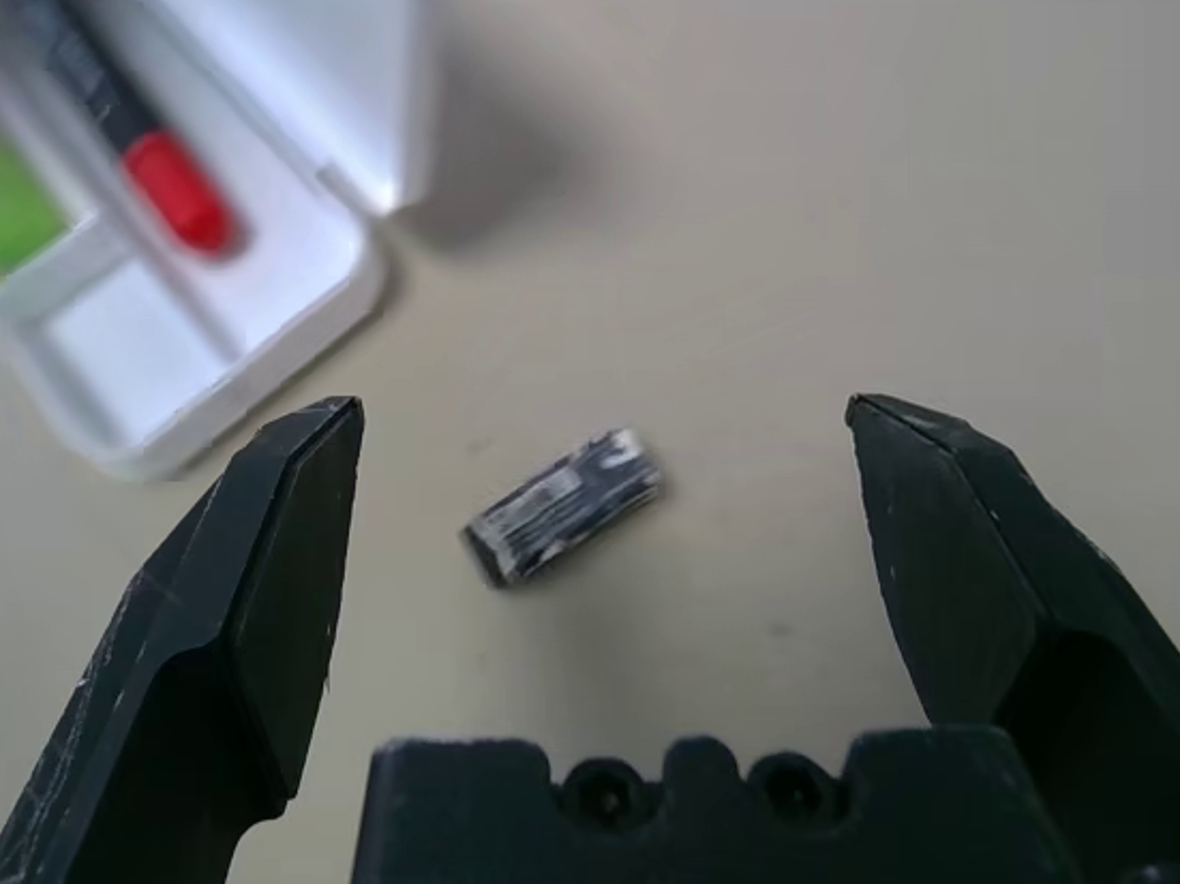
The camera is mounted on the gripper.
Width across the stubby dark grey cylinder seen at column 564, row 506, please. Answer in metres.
Looks like 0.017 m.
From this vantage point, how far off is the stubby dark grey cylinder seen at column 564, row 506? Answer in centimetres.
Depth: 17.7 cm.
